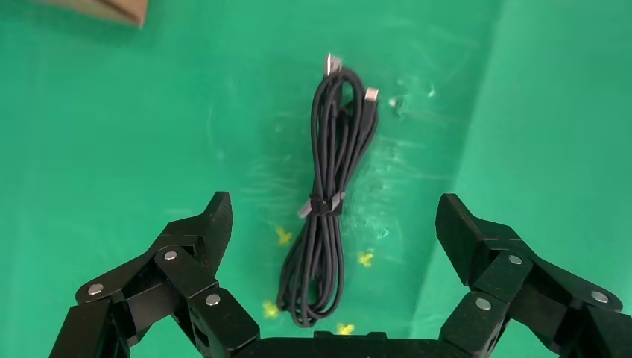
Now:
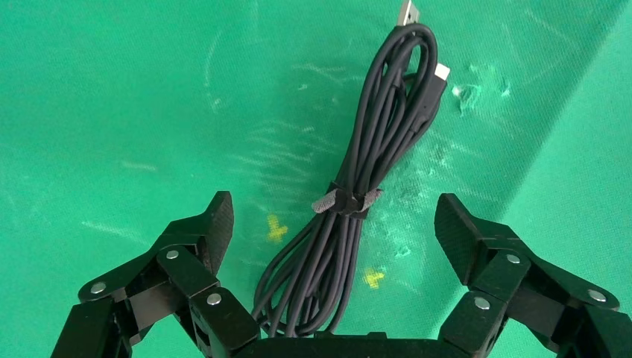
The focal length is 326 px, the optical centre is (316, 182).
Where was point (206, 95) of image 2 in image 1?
[212, 150]
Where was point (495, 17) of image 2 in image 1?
[406, 40]
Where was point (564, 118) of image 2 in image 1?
[484, 101]
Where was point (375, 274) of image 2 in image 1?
[365, 255]
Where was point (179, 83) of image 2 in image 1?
[192, 147]
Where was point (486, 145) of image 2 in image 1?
[426, 137]
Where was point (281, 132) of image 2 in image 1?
[270, 164]
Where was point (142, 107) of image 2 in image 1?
[171, 169]
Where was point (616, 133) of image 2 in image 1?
[531, 103]
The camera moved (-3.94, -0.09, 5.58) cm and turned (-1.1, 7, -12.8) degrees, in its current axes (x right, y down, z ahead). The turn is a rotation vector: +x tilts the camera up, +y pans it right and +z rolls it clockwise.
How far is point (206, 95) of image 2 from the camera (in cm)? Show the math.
In image 1: (212, 150)
Lens distortion: small
Corrected for the turn = (212, 150) rotated by (1.1, -7, 12.8) degrees = (177, 114)
Disparity in x = 177 - 206 = -29 px
Pixels from centre = 177 - 316 = -139 px
Depth = (focal length × move right - pixels from centre × move ahead) / disparity = (326 × (-3.94) - (-139) × 5.58) / (-29) = (-1284.44 - (-775.62)) / (-29) = -508.82 / (-29) = 17.5 cm
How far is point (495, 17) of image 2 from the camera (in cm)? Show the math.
In image 1: (406, 40)
Lens distortion: small
Corrected for the turn = (406, 40) rotated by (1.1, -7, 12.8) degrees = (394, 56)
Disparity in x = 394 - 495 = -101 px
Pixels from centre = 394 - 316 = 78 px
Depth = (focal length × move right - pixels from centre × move ahead) / disparity = (326 × (-3.94) - 78 × 5.58) / (-101) = (-1284.44 - 435.24) / (-101) = -1719.68 / (-101) = 17.0 cm
